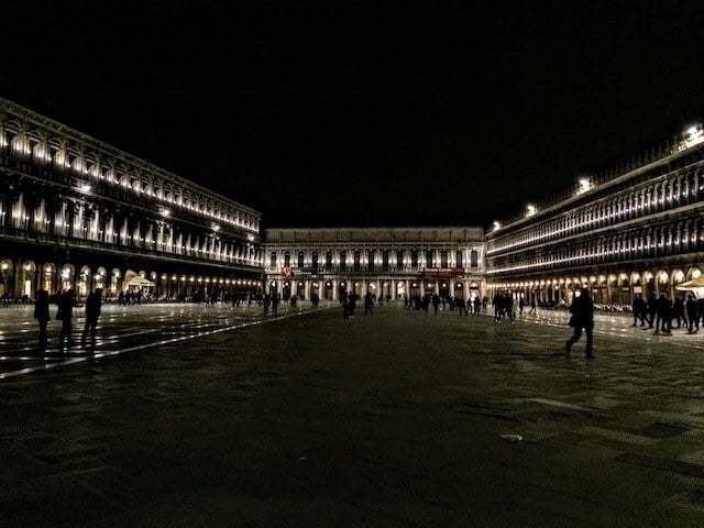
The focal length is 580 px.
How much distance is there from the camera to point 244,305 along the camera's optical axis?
6062 cm

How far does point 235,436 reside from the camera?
5.44 meters

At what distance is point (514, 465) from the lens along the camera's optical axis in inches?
181

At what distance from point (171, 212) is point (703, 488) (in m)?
62.1

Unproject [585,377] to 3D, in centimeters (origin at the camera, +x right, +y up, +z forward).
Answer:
(380, -185, 947)

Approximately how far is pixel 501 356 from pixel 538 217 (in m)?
64.8

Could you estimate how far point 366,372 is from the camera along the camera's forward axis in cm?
991

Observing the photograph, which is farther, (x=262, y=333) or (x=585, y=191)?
(x=585, y=191)

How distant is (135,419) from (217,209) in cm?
7130

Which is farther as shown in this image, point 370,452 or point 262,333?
point 262,333

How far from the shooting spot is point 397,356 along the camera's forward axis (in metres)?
12.5

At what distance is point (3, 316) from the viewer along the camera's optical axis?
1080 inches

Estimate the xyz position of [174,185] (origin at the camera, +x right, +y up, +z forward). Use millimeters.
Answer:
(-19468, 8619, 63750)

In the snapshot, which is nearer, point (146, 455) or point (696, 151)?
point (146, 455)

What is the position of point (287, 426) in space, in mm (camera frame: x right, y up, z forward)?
(-648, -1634, 5859)

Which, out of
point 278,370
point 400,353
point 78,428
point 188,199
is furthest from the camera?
point 188,199

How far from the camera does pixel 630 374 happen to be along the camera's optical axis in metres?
9.95

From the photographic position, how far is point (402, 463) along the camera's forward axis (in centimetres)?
462

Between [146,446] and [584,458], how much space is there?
147 inches

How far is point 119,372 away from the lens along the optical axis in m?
9.65

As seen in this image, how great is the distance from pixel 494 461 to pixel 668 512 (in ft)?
4.43

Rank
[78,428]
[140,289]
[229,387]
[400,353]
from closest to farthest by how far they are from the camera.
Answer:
[78,428], [229,387], [400,353], [140,289]

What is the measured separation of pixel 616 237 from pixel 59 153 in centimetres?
4693
